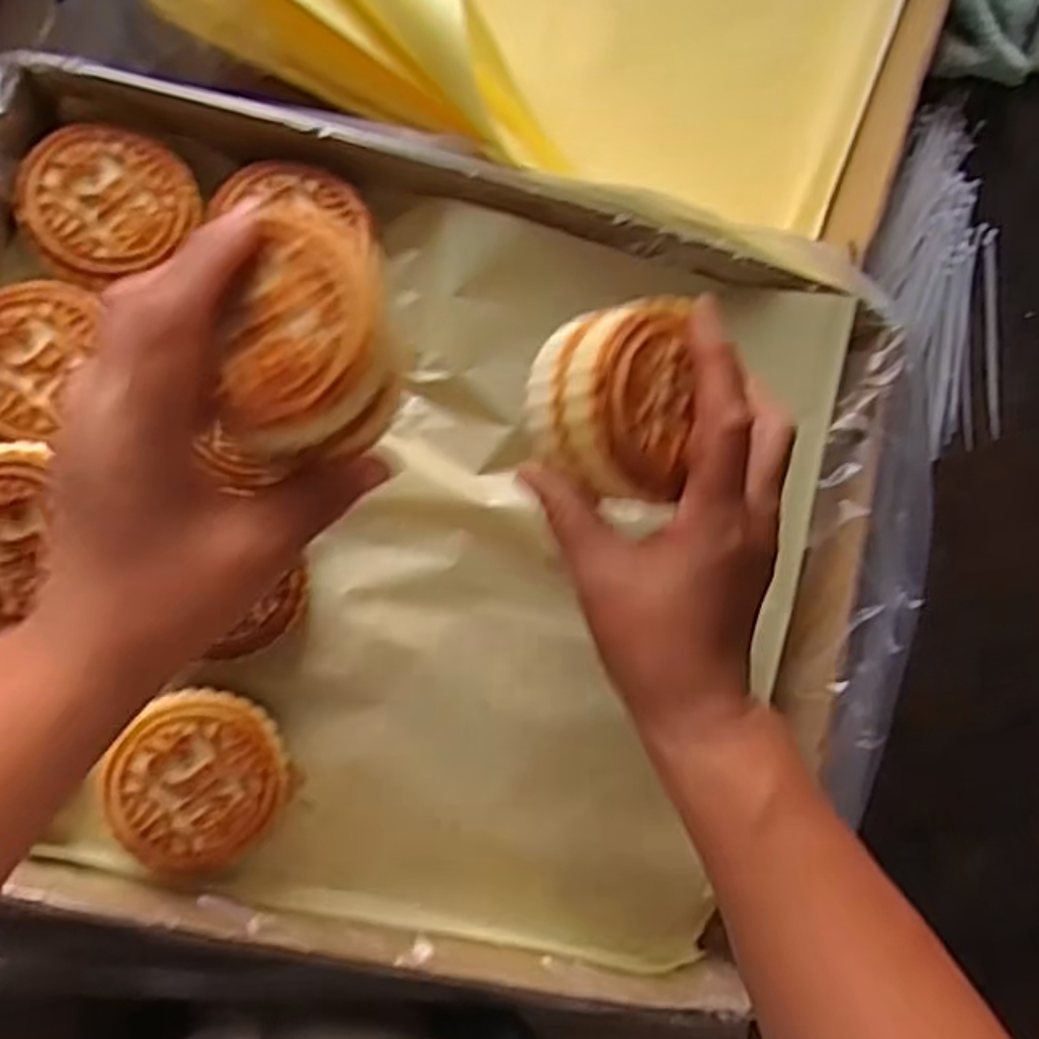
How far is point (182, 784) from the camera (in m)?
0.414
